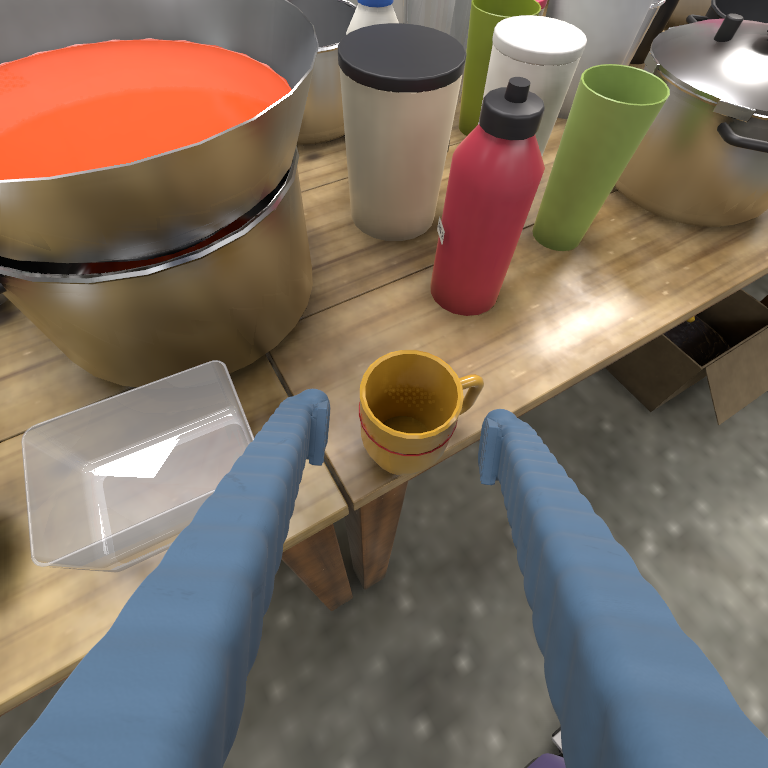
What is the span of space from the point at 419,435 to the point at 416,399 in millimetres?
94

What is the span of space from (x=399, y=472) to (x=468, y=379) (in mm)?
93

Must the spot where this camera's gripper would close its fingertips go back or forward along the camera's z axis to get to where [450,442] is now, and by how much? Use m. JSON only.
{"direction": "forward", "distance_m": 0.086}

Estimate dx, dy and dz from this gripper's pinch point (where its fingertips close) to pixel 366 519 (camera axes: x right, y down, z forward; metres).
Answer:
(-0.034, 0.117, 0.177)

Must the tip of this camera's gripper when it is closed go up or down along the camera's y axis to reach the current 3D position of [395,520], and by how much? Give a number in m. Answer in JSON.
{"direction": "down", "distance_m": 0.148}

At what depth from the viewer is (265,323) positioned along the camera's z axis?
1.276ft

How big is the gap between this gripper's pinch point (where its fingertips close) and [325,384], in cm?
13.9

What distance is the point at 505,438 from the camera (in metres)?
0.257

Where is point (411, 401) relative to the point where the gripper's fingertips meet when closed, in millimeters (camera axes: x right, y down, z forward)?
(11, -19, 81)

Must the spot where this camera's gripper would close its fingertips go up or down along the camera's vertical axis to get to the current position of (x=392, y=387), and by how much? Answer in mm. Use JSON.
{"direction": "up", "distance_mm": 32}

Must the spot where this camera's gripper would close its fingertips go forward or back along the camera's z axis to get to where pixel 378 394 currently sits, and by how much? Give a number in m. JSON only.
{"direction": "forward", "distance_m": 0.057}

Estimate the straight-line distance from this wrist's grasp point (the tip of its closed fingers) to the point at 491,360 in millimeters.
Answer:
177

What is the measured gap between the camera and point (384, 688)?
924 millimetres

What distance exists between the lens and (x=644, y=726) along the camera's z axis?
0.208 ft

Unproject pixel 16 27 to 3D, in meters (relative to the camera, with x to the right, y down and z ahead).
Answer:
(-0.309, -0.300, 0.357)

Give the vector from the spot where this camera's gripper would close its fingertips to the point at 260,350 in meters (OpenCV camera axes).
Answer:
(-0.133, -0.067, 0.107)

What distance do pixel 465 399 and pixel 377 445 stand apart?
0.095m

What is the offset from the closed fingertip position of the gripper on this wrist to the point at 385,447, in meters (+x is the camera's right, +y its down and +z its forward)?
(-0.013, 0.011, 0.010)

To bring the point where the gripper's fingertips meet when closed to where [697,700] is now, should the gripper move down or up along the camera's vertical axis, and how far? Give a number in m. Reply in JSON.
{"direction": "down", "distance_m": 0.017}

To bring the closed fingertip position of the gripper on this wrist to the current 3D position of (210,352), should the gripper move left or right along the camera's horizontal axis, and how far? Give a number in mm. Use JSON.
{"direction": "left", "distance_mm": 165}
